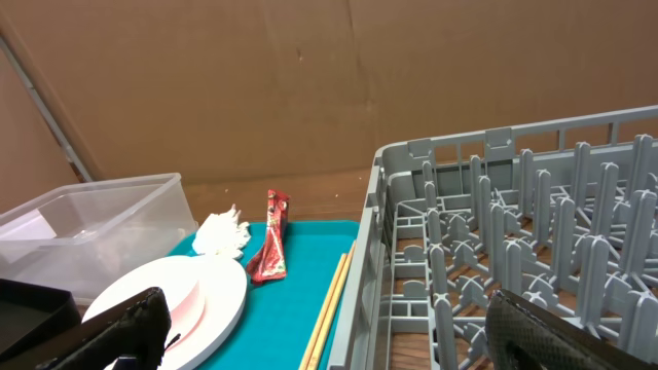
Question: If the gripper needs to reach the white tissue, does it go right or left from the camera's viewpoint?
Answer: left

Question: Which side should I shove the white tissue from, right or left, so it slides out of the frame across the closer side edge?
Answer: right

